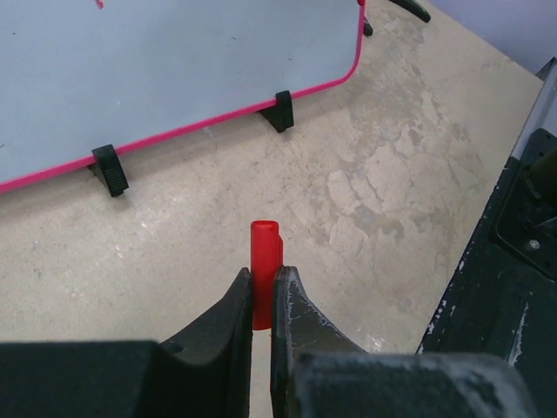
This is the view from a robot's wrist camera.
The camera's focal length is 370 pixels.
Looking at the surface at (434, 247) and the red cap at (265, 262), what sits nearer the lens is the red cap at (265, 262).
Taking the surface at (345, 300) as the reference, the surface at (287, 150) is farther away by 5.9 centimeters.
Seen from the camera, the surface at (370, 311) lies at a depth of 27.2 centimeters.
The distance from the camera to the surface at (351, 154) is 34.8 centimeters.
